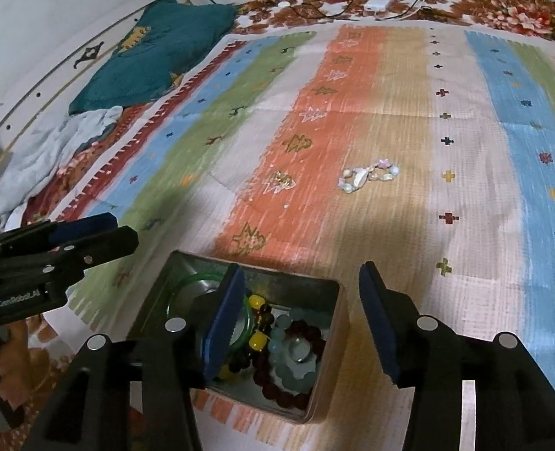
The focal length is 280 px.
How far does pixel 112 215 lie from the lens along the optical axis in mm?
201

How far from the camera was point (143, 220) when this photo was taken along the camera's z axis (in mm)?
356

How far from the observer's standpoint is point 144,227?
0.347 meters

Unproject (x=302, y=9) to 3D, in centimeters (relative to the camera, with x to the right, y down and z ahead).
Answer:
(6.6, -71.3, 73.5)

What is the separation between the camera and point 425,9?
535mm

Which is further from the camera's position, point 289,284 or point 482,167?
point 482,167

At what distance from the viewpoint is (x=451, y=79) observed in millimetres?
353

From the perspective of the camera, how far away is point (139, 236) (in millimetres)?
338

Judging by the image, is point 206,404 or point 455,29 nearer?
point 206,404

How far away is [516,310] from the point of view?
0.518 feet

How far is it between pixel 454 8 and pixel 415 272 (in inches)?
31.71

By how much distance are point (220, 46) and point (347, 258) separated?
800mm

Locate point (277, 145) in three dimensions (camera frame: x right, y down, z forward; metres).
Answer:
(-0.002, -0.107, 0.370)

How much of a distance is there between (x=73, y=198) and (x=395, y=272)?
55.5 centimetres

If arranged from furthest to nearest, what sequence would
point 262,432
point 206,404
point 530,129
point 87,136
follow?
1. point 87,136
2. point 530,129
3. point 206,404
4. point 262,432

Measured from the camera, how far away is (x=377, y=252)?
0.785ft

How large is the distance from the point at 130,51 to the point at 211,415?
97.5cm

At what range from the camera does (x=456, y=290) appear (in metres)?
0.189

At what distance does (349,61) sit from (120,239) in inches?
19.81

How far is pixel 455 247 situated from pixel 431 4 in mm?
787

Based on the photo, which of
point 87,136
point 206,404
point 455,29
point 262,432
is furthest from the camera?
point 87,136

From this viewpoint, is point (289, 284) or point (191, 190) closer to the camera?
point (289, 284)

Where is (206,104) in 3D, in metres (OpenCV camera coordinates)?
(-0.147, -0.240, 0.519)
